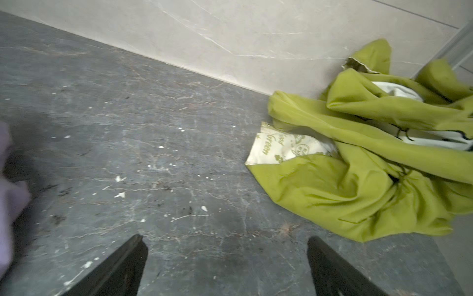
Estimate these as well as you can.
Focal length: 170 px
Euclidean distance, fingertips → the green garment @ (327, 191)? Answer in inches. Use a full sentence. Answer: The gap from the gripper tips to the green garment @ (327, 191) is around 8.3 in.
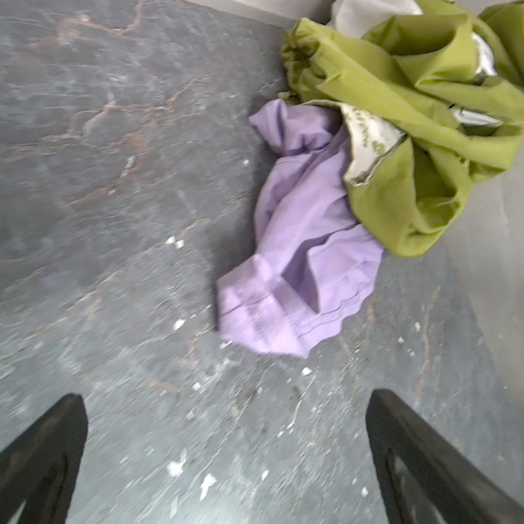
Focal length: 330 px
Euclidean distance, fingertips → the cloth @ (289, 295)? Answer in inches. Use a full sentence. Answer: The gap from the gripper tips to the cloth @ (289, 295) is around 5.3 in.
